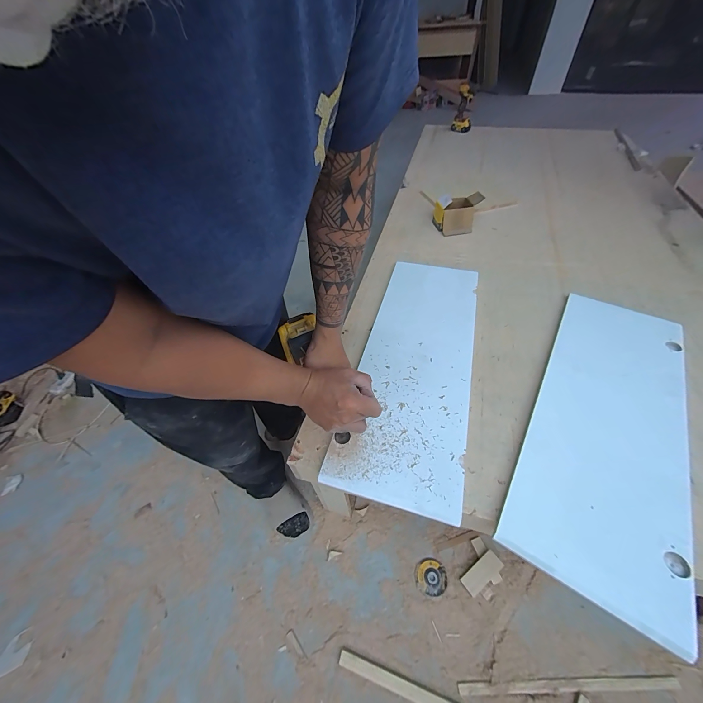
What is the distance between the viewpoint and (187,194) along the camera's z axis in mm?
175

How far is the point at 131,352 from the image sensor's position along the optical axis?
0.774 ft

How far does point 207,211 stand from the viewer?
0.19 m

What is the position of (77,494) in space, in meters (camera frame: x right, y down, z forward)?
(-1.013, 0.528, 1.100)

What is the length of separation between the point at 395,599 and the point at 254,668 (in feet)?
1.35

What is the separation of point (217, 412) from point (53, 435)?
4.108ft

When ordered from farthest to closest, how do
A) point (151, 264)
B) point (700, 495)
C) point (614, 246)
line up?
point (614, 246) → point (700, 495) → point (151, 264)

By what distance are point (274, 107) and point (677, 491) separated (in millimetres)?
868

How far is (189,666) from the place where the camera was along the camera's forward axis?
2.629 feet

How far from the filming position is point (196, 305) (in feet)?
0.76

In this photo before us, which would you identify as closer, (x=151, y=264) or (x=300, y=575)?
(x=151, y=264)

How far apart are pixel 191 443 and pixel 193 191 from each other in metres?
0.52

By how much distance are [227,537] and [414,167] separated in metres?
1.84

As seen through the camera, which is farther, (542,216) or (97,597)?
(542,216)

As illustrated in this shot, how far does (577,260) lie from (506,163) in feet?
2.89

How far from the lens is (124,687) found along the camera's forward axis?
0.78 m

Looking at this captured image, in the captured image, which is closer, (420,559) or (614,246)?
(420,559)

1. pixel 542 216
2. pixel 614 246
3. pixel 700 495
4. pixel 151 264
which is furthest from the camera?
pixel 542 216

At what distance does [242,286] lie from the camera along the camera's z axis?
25.3 centimetres

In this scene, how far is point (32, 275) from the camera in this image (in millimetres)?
163

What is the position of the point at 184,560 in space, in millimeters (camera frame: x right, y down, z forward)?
(-533, 670, 952)

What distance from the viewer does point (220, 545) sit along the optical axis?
0.97m

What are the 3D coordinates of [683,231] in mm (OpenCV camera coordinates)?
(1256, -452, 1124)
